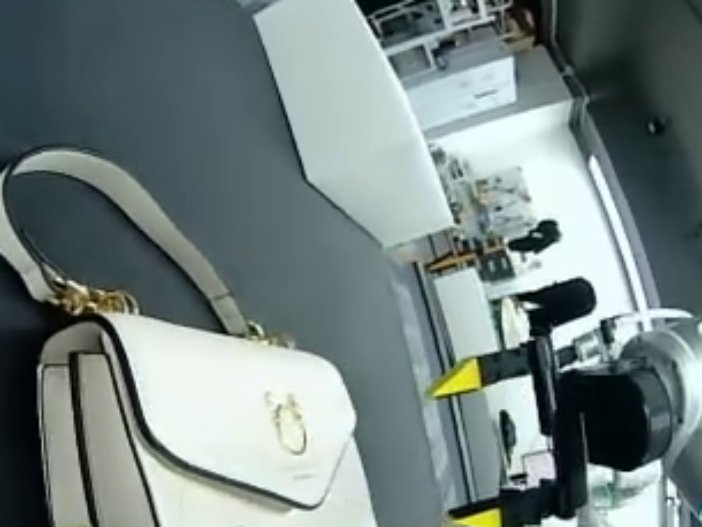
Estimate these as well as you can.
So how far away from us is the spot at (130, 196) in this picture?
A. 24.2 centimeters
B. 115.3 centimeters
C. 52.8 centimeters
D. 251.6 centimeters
A.
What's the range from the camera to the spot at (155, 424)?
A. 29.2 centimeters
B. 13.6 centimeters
B.
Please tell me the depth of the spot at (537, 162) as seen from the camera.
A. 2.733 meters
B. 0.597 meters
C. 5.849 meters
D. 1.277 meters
C.
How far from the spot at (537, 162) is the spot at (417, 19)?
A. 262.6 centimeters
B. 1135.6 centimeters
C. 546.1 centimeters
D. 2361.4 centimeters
A.
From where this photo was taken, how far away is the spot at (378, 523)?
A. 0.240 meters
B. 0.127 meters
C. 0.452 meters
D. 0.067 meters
C.
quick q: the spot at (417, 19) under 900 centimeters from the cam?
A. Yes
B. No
A.
